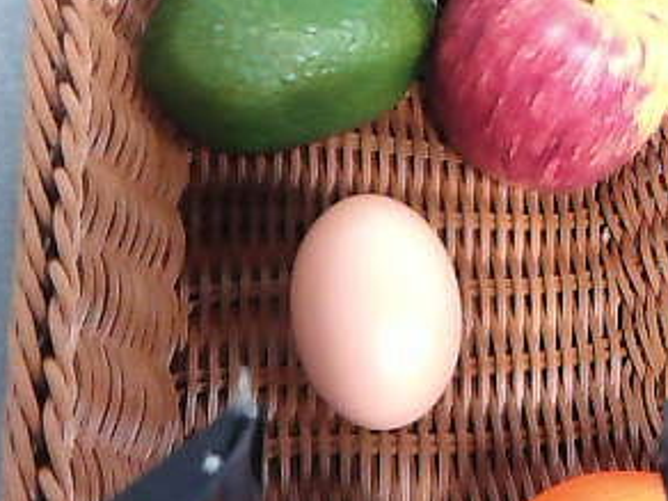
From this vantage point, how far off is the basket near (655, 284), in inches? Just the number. 12.1
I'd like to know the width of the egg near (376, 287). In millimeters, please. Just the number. 42
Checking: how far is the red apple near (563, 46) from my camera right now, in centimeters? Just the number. 26.5
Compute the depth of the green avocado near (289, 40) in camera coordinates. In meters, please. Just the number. 0.261
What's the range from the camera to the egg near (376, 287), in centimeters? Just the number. 25.4
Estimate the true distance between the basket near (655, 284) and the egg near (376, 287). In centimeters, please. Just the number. 9.5
